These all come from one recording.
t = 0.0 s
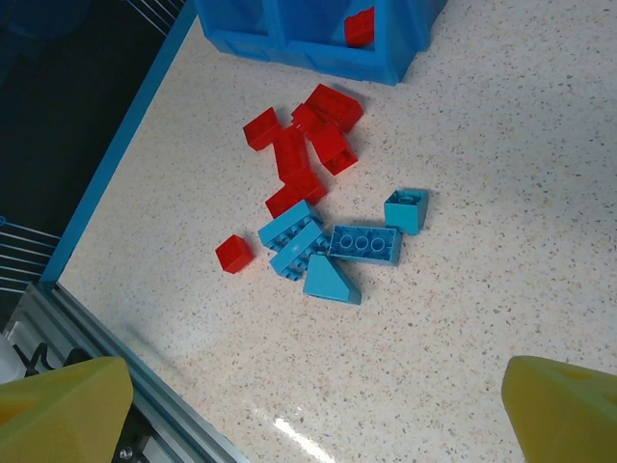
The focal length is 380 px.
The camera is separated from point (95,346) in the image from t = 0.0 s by 529 millimeters.
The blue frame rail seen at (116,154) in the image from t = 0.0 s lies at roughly 667 millimeters from the camera.
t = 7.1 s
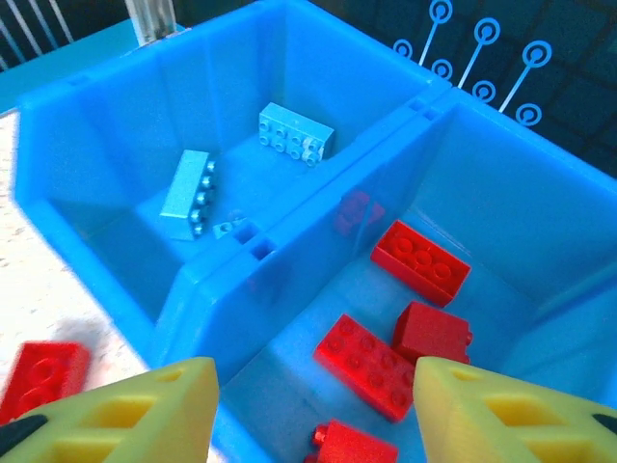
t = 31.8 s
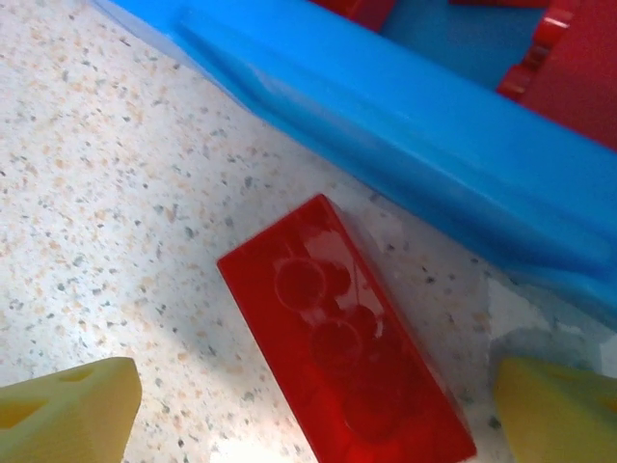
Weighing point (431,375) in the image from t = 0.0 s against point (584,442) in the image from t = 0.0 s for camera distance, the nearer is point (584,442) in the image from t = 0.0 s.
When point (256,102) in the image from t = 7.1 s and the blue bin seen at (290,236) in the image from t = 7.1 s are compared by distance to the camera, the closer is the blue bin seen at (290,236) in the image from t = 7.1 s.
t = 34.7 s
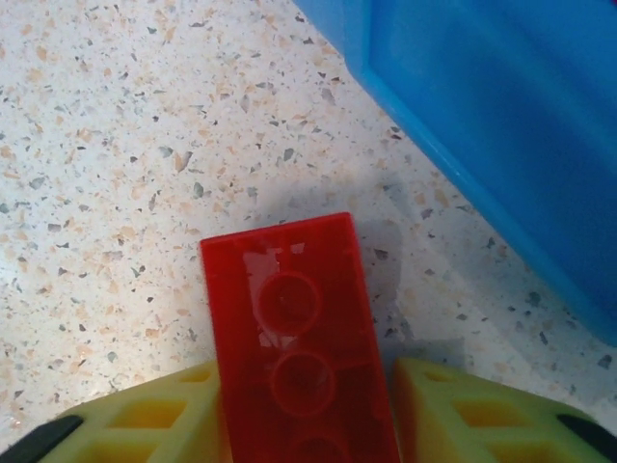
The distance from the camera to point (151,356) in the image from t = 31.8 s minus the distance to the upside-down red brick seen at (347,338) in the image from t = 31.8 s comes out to 39 millimeters.
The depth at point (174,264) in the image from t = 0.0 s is 501 millimeters.
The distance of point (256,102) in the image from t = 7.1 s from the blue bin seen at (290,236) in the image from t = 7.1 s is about 199 millimeters.
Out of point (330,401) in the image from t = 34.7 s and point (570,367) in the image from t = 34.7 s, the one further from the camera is point (570,367) in the image from t = 34.7 s.
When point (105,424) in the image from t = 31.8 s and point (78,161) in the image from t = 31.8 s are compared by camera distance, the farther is point (78,161) in the image from t = 31.8 s.
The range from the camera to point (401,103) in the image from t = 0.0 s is 408 millimeters.
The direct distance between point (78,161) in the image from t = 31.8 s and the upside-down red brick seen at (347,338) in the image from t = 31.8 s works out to 119 millimeters.
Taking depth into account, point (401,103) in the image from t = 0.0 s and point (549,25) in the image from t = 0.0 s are 150 millimeters apart.
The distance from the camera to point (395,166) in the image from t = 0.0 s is 389 millimeters.
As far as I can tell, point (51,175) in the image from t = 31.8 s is 141 millimeters from the camera.
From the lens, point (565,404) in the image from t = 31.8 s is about 68 millimeters away.
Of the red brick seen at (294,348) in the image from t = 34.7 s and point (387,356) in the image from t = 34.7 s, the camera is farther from point (387,356) in the image from t = 34.7 s.
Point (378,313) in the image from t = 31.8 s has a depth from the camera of 83 millimeters.
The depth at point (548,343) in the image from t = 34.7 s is 93 millimeters.
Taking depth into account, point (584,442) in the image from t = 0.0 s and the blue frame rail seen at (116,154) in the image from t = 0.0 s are 741 millimeters apart.
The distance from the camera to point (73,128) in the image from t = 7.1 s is 222 millimeters.
